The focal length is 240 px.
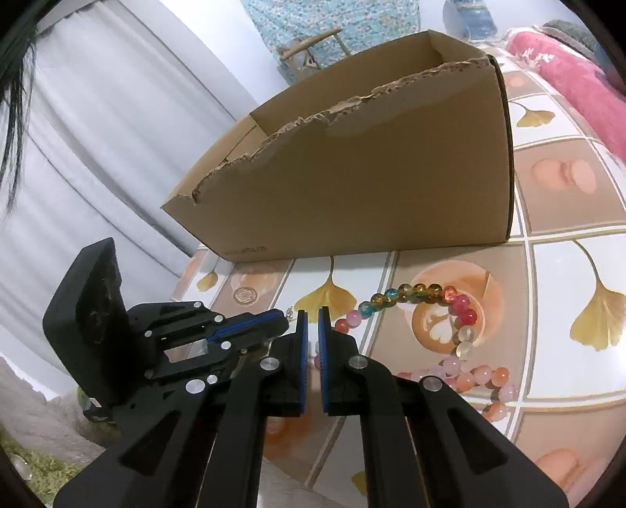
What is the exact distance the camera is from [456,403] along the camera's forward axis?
55 millimetres

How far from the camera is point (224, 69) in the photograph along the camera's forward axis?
1.152m

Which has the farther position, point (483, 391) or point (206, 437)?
point (483, 391)

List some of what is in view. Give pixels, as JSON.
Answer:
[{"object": "multicoloured bead bracelet", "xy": [414, 292]}, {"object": "earring", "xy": [289, 312]}, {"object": "white curtain", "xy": [98, 156]}, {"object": "wooden chair", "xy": [309, 42]}]

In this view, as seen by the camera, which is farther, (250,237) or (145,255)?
(145,255)

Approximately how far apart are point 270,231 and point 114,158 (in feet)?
4.257

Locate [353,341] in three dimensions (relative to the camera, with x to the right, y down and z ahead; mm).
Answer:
(18, 35, 96)

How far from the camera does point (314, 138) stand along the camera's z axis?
0.107 metres

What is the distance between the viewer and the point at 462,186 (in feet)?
0.330

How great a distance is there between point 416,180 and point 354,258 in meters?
0.089

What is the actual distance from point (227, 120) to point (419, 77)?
5.809ft

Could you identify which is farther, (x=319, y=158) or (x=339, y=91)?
(x=339, y=91)

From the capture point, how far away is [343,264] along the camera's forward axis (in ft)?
0.626

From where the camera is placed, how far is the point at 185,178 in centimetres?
25.1

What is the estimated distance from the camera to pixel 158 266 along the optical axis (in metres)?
1.093

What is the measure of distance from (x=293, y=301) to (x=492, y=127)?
0.184 m

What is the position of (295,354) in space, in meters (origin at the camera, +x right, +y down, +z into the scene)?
(-0.006, 0.037, 0.087)

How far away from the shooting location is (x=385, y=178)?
11.6 centimetres
